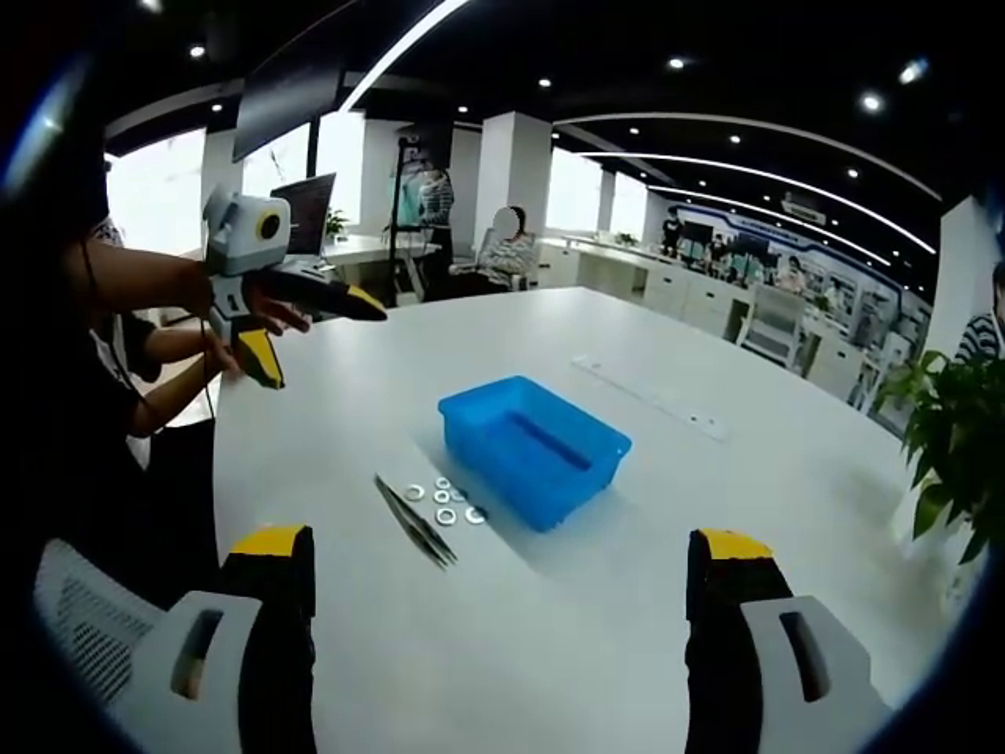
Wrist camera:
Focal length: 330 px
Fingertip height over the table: 12.2 centimeters.
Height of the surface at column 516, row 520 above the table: 0.0 centimeters.
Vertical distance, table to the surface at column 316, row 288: 17.4 centimeters.
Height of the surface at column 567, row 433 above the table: 2.1 centimeters.
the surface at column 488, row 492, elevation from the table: 0.0 centimeters.
